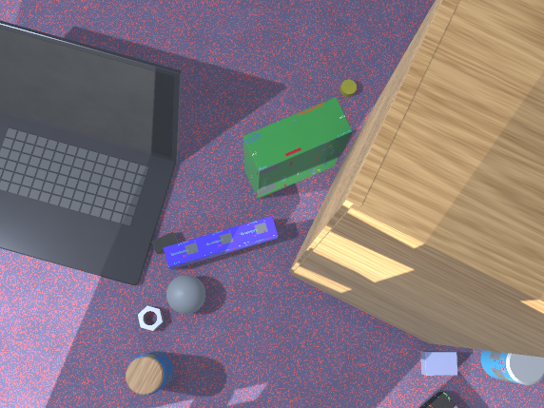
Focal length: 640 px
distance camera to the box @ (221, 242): 110.6 cm
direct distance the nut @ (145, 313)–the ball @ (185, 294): 9.3 cm
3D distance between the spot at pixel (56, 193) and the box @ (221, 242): 31.1 cm
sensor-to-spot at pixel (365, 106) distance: 120.9 cm
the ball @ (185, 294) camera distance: 106.9 cm
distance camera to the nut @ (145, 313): 110.6 cm
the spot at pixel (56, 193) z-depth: 114.6 cm
